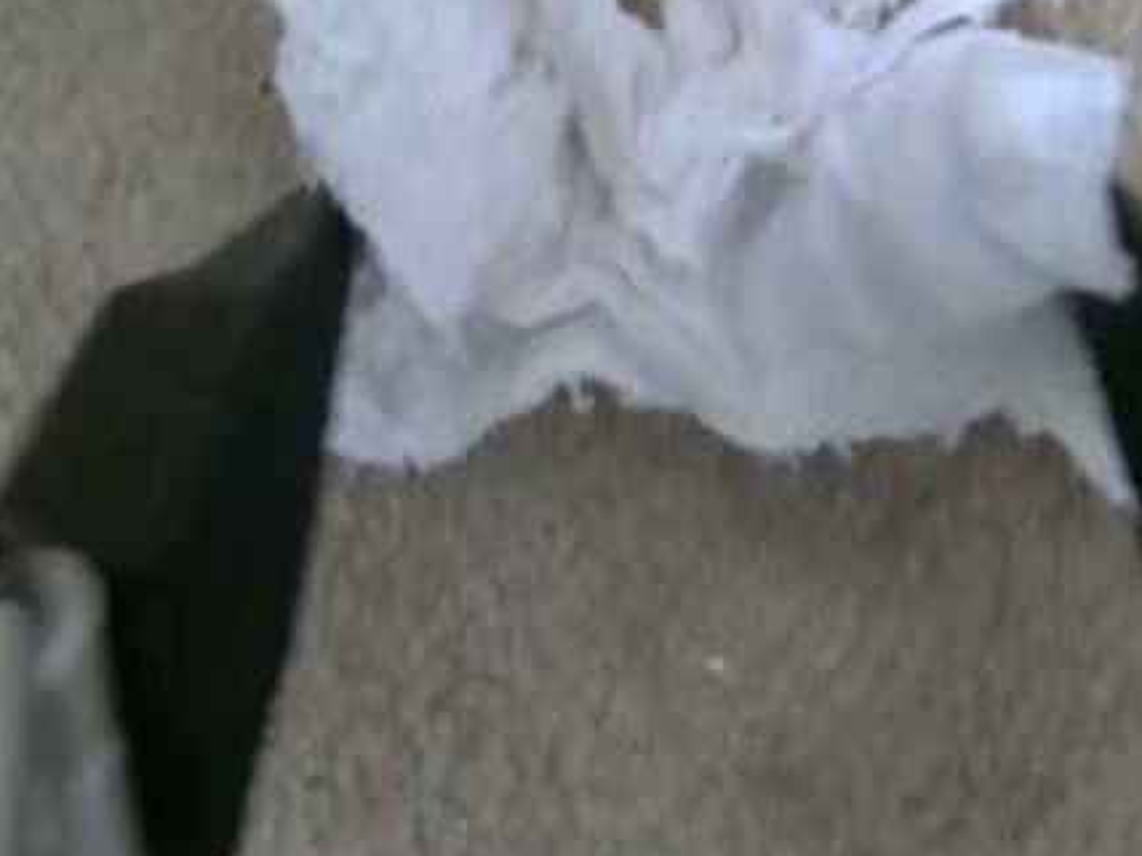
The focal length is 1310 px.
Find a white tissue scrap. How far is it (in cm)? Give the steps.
Pixel: (796, 214)
Endpoints: (294, 125), (1110, 161)
Span in pixels = sqrt((1110 - 294)^2 + (161 - 125)^2) = 817 px
Actual span ≈ 7.2 cm
Depth = focal length * actual span / span in pixels = 1310 * 7.2 / 817 = 11.5 cm
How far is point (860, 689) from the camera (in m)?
0.14
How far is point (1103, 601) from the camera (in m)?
0.14
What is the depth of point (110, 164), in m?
0.13
